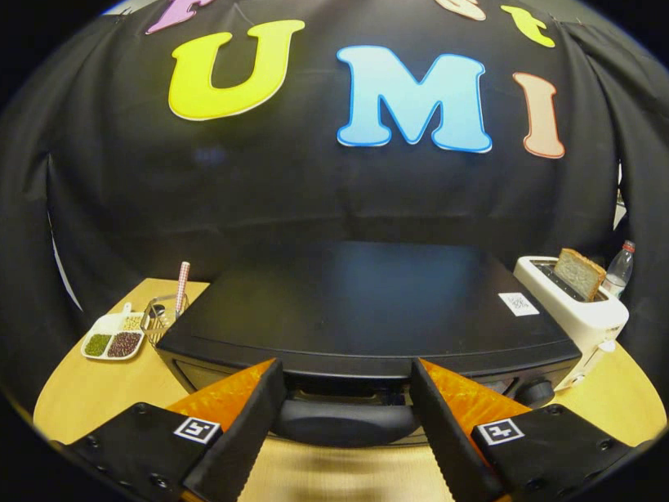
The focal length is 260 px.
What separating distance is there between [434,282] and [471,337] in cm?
8.8

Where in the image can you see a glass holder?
[160,316]

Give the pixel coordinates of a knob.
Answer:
(534, 391)

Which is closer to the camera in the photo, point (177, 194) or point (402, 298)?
point (402, 298)

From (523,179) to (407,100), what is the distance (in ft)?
1.249

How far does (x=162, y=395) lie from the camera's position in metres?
0.256

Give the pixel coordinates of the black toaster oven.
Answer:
(356, 308)

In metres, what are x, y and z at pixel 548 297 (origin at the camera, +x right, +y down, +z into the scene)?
(0.287, 0.071, 0.262)

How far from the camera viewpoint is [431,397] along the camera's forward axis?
94mm

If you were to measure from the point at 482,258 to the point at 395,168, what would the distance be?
31.8 cm

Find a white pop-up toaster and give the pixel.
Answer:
(581, 316)

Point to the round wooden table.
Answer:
(95, 390)

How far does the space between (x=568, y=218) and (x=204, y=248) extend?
1045 millimetres

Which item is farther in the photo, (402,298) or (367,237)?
(367,237)

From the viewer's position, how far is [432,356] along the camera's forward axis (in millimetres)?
147

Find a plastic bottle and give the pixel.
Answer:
(619, 270)

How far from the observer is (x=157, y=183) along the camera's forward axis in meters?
0.489

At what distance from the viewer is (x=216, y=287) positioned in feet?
0.768

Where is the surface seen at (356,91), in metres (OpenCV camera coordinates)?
(0.038, -0.385, 0.453)

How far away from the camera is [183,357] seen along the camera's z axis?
14.7cm

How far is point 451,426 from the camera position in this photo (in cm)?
6.7

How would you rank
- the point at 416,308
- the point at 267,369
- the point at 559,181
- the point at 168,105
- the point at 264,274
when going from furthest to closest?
the point at 559,181, the point at 168,105, the point at 264,274, the point at 416,308, the point at 267,369

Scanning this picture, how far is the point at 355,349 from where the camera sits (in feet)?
0.519
